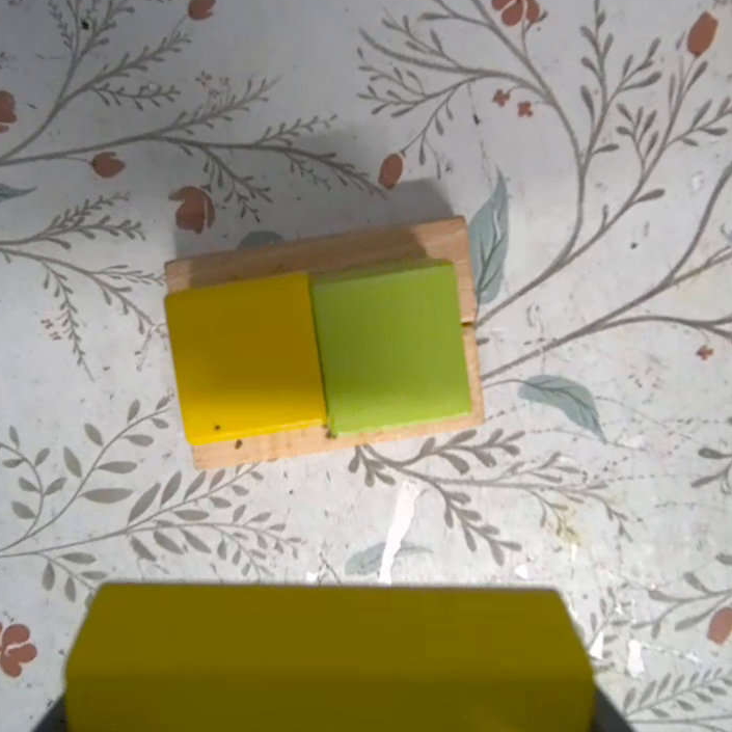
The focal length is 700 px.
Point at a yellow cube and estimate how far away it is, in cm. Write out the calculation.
Pixel: (244, 356)
Edges: (175, 375), (319, 354)
Apparent size = sqrt((319 - 175)^2 + (375 - 354)^2) = 146 px
Physical size ≈ 3.0 cm
Distance from the camera = focal length * physical size / apparent size = 700 * 3.0 / 146 = 14.4 cm
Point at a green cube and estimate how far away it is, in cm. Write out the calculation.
Pixel: (391, 346)
Edges: (382, 273), (403, 426)
Apparent size = sqrt((403 - 382)^2 + (426 - 273)^2) = 154 px
Physical size ≈ 3.0 cm
Distance from the camera = focal length * physical size / apparent size = 700 * 3.0 / 154 = 13.6 cm
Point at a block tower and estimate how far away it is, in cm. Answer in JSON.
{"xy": [322, 346], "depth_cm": 14.4}
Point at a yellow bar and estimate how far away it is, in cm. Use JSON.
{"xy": [327, 697], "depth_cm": 8.0}
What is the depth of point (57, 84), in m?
0.180
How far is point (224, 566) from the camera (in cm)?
19.8
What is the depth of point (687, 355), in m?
0.190
